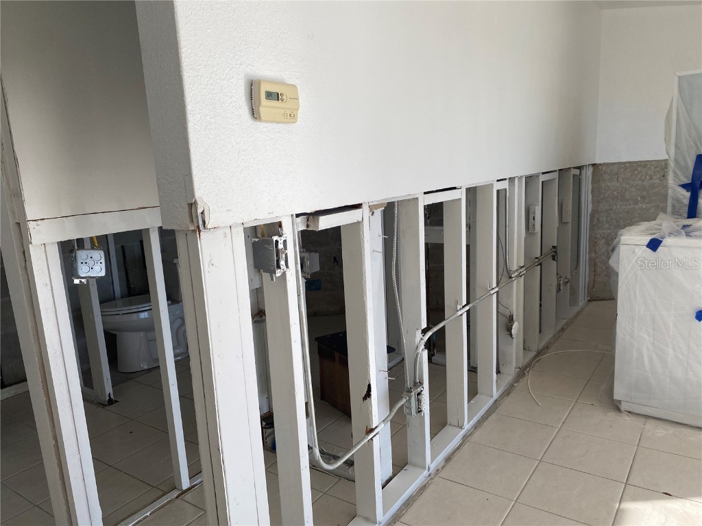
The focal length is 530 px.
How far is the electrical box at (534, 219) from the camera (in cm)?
343.3
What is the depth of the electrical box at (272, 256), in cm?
146.2
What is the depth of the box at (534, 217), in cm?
343.3
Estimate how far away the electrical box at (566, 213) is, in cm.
410.7
